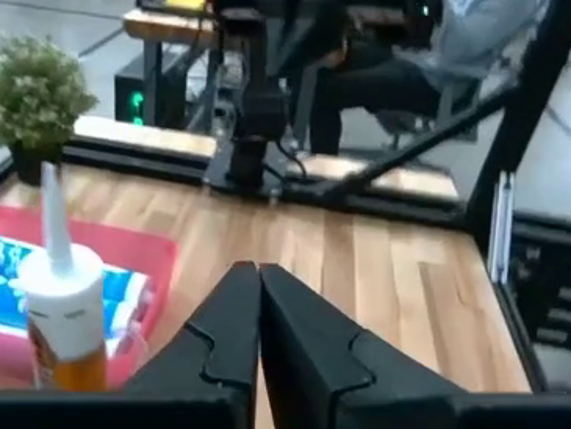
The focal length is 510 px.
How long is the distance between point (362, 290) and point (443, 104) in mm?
1405

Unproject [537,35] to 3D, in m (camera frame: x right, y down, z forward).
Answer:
(0.307, -0.222, 0.660)

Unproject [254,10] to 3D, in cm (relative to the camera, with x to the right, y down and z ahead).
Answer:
(-2.9, -18.6, 45.7)

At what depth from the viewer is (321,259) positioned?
711mm

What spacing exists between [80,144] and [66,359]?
627 mm

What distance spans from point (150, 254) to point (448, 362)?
361 mm

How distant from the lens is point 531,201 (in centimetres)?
266.3

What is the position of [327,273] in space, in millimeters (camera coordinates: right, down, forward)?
(53, 77, 687)

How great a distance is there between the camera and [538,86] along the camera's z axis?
26.78 inches

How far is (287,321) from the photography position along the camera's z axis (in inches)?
3.14

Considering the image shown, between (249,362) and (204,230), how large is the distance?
0.66 meters

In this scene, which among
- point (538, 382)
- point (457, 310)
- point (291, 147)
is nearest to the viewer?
point (538, 382)

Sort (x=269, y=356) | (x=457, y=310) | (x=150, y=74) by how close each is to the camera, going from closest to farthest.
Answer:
(x=269, y=356), (x=457, y=310), (x=150, y=74)

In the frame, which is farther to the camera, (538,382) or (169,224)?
(169,224)

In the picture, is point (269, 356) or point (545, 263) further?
point (545, 263)

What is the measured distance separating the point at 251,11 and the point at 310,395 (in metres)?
0.45

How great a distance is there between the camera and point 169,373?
0.06 meters

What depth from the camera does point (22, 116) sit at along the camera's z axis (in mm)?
627

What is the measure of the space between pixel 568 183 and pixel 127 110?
230.9 cm

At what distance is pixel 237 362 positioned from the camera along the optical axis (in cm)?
6.5

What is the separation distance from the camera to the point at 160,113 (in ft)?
6.82

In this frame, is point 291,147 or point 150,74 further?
point 150,74

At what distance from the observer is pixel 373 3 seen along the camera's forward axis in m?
0.41
